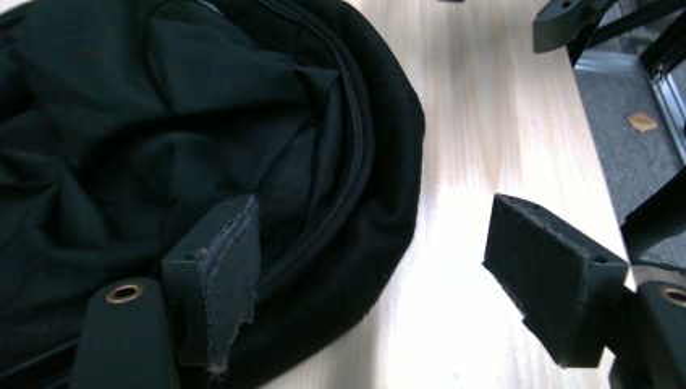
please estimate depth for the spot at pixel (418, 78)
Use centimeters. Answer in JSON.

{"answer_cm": 23}

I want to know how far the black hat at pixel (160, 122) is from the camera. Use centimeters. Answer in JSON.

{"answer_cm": 17}

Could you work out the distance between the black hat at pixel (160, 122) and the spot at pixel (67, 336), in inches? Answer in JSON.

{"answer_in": 4}

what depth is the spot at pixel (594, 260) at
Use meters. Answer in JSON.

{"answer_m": 0.07}

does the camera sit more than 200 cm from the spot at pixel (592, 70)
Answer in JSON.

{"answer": false}

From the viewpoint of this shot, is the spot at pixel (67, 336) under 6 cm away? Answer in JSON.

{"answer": false}

